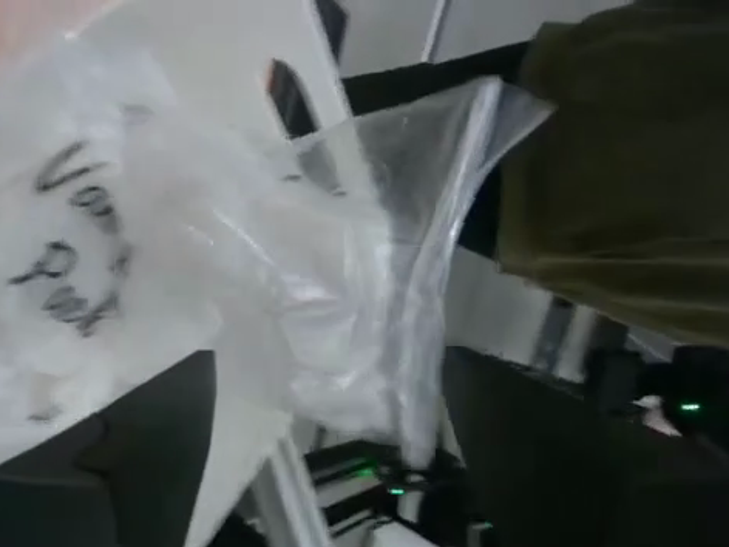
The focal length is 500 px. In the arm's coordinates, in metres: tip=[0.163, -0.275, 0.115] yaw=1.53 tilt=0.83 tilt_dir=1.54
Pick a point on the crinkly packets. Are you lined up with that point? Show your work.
Crinkly packets: at (87, 294)
Where the gripper would land, going straight down: (90, 265)
Error right in the image ≈ -0.004 m
Error up in the image ≈ -0.010 m
Image right, in the arm's axes = (cos(yaw), sin(yaw)) = (cos(1.53), sin(1.53)) = (0.041, 0.999)
Image up, in the arm's axes = (-sin(yaw), cos(yaw)) = (-0.999, 0.041)
Move = error right × image right + error up × image up = -0.004 × (0.041, 0.999) + (-0.010) × (-0.999, 0.041) = (0.010, -0.004) m
Goal = tip + move = (0.163, -0.275) + (0.010, -0.004) = (0.173, -0.279) m
Length of the move = √(0.010² + (-0.004)²) = 0.011 m
Lined up (within 0.02 m)? 0.011 < 0.02, so yes
